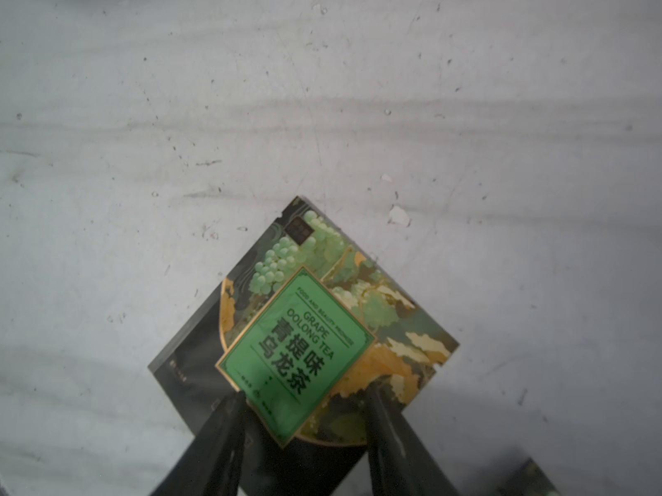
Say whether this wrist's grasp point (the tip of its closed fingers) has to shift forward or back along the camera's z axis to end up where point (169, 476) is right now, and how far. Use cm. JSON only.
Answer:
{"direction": "back", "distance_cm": 3.7}

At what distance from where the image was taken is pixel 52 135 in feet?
0.471

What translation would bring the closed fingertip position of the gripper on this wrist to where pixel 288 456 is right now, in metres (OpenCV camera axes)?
(-0.007, 0.018, 0.002)

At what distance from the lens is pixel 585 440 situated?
0.089 m

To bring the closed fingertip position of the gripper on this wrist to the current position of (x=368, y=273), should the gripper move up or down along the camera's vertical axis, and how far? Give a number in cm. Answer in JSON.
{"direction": "up", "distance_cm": 4.2}

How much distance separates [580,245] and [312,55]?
0.127 m

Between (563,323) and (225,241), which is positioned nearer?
(563,323)

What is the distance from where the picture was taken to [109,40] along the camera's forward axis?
151 mm

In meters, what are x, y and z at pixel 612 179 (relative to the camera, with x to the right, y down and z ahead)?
(0.094, -0.022, 0.103)

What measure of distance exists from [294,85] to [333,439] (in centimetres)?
13.6

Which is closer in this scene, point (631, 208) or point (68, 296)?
point (631, 208)

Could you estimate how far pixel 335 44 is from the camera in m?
0.128

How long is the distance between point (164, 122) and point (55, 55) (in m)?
0.104

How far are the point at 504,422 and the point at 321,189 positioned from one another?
97 millimetres

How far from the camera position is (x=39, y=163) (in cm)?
14.1

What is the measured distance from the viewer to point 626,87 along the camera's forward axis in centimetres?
10.8

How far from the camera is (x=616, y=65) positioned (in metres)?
0.110

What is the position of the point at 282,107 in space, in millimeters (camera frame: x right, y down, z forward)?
(-23, -60, 126)

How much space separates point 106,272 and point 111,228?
2.0cm

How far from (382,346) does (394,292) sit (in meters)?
0.018

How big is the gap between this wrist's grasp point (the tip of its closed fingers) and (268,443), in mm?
21

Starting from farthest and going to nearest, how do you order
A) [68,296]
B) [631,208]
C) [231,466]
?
[68,296] → [631,208] → [231,466]

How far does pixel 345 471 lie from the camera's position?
9.4 centimetres

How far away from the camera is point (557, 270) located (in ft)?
0.326

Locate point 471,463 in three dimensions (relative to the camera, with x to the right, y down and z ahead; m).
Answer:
(0.043, 0.063, 0.091)

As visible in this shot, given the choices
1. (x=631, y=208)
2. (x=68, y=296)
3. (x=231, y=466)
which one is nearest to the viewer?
(x=231, y=466)
